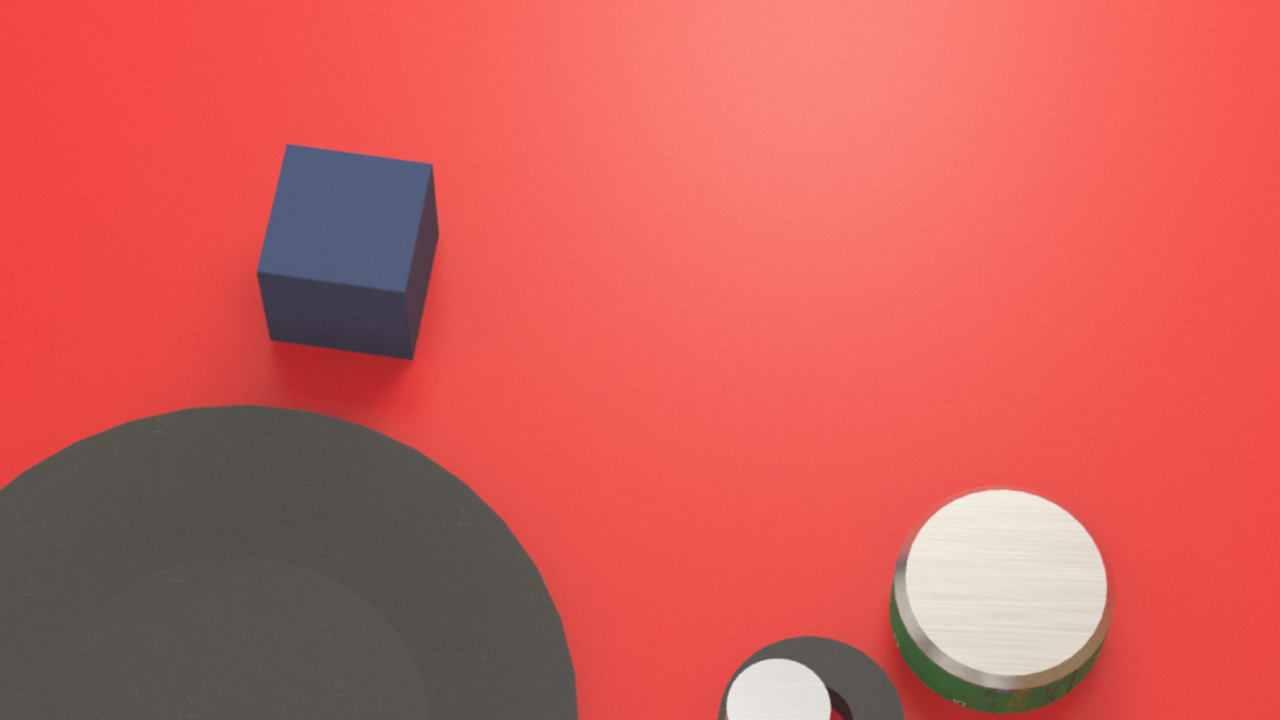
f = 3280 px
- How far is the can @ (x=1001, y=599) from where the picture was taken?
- 1.2 meters
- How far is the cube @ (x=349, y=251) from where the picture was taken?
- 1.3 meters
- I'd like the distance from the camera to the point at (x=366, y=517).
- 1.3 meters
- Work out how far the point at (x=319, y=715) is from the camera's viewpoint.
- 1.3 meters
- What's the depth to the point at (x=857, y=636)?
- 1.3 meters
